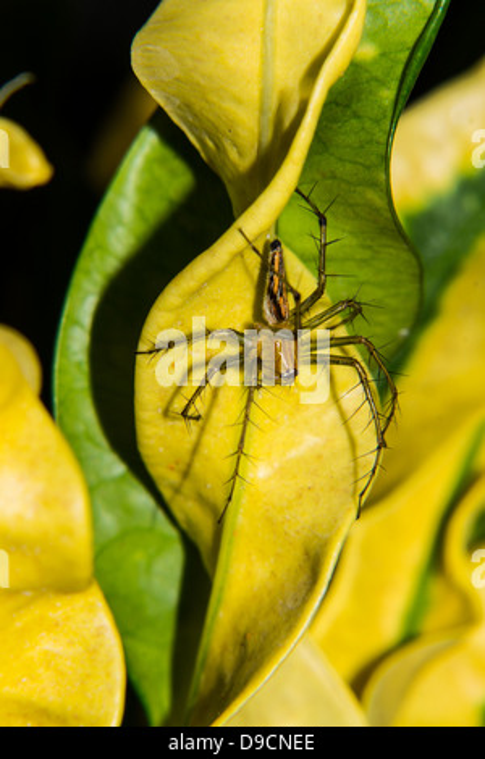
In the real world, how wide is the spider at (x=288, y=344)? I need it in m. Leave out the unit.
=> 0.017
